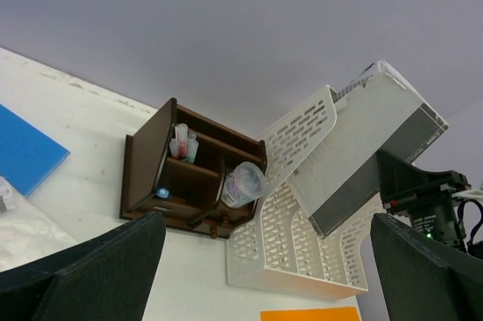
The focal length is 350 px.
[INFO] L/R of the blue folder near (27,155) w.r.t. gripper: left
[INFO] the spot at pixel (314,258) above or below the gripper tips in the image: below
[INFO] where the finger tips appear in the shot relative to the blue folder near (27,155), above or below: below
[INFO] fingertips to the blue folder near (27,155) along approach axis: 21.1 centimeters
